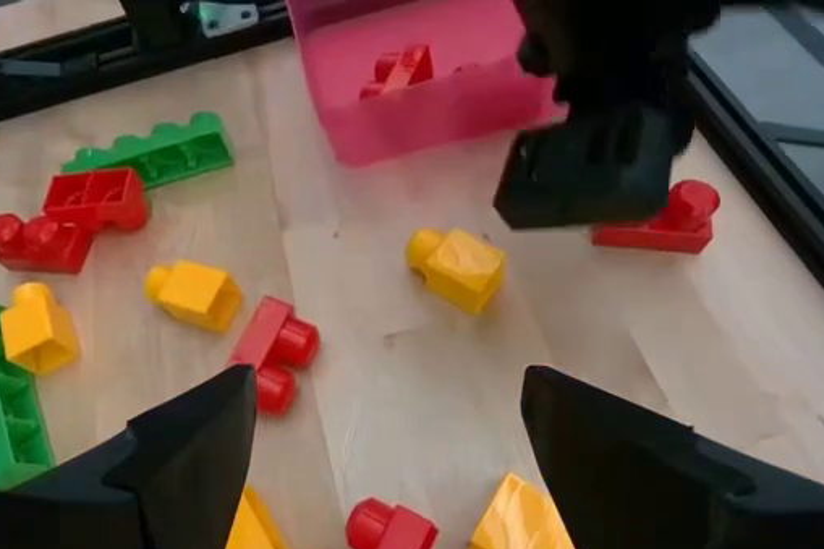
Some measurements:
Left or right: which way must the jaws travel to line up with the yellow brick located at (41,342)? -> left
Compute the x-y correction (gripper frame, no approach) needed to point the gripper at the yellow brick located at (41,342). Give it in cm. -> left 20.2 cm, down 8.7 cm
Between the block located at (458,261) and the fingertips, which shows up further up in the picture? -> the block located at (458,261)
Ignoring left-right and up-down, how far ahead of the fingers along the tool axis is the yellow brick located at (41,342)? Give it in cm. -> 19.7 cm
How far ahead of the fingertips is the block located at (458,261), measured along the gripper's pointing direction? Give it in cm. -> 19.9 cm
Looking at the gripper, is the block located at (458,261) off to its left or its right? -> right
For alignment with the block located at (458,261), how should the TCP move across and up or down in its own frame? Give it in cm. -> right 5.5 cm, down 3.4 cm
